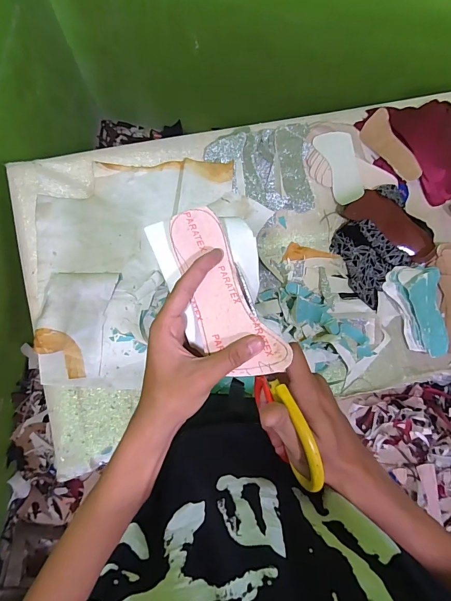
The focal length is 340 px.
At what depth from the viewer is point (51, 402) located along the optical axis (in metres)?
0.626

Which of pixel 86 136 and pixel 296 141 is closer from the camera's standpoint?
pixel 296 141

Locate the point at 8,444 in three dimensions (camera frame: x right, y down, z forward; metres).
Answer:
(-0.761, 0.506, 1.182)

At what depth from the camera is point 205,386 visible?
0.277m

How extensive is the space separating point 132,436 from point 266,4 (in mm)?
1124

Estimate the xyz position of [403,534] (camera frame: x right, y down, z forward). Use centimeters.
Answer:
(15.4, 20.3, 29.2)

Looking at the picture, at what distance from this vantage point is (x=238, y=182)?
2.233ft

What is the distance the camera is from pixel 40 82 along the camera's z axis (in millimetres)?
983

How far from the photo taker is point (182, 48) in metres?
1.040

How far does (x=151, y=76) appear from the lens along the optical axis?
3.911 feet

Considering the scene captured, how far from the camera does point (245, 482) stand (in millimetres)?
294

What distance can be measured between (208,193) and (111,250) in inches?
8.79

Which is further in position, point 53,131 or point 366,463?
point 53,131

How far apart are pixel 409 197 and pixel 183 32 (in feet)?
2.666

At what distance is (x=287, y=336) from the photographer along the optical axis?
67.8cm

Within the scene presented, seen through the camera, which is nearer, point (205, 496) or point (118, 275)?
point (205, 496)

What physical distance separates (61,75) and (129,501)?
127.8 centimetres

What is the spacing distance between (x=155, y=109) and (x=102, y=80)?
0.211 meters

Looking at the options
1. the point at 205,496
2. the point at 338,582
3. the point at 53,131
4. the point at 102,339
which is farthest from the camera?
the point at 53,131

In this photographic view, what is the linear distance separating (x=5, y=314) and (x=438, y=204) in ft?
3.962

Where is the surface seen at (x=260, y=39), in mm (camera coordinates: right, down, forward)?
(102, -763, 985)

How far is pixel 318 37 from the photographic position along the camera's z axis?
0.982 meters

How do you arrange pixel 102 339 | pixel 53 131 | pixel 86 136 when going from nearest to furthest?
pixel 102 339 < pixel 53 131 < pixel 86 136
